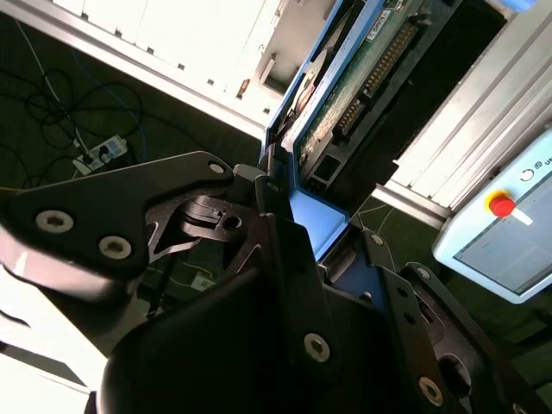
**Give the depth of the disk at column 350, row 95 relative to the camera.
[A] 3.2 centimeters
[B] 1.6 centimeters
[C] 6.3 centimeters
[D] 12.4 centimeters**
[D]

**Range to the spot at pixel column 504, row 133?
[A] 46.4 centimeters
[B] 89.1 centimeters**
[A]

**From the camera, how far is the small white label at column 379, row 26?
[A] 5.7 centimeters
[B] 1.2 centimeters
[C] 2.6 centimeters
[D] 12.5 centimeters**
[D]

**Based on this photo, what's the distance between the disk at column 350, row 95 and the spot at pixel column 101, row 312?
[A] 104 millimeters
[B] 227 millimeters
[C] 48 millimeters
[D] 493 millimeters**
[A]

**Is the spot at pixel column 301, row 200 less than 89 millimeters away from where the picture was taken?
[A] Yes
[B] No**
[B]

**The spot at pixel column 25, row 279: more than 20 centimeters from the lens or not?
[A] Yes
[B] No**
[B]

